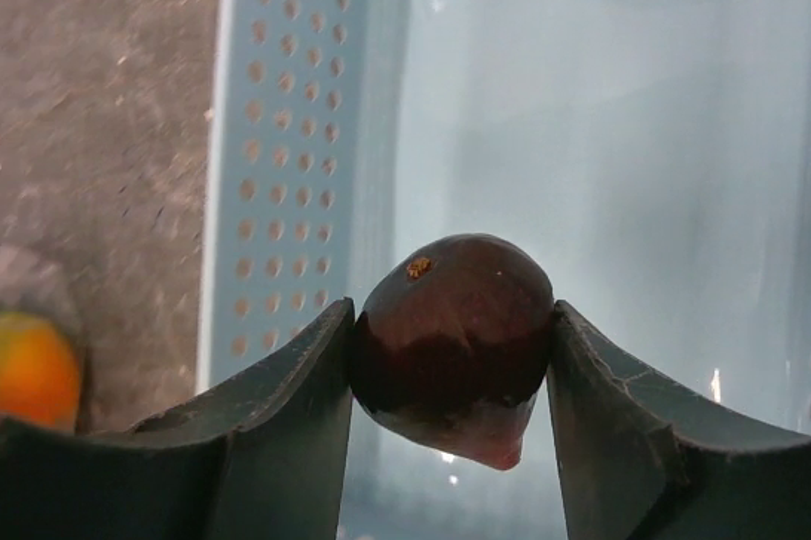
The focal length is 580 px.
closer to camera (the dark purple fruit vs the basket): dark purple fruit
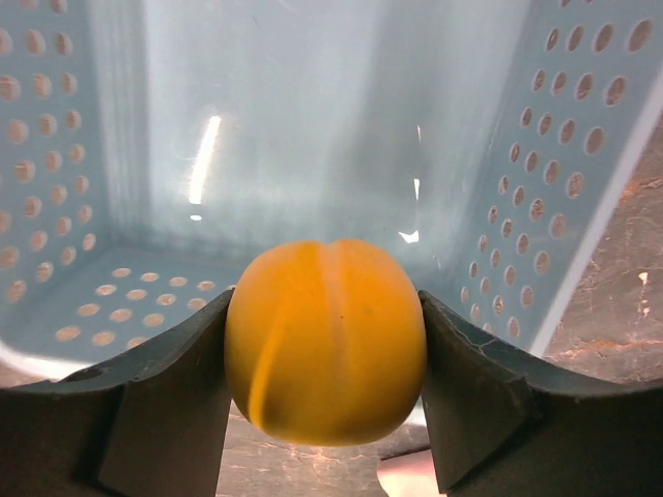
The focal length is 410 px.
closer to camera (the yellow-orange round fruit vs the light blue basket): yellow-orange round fruit
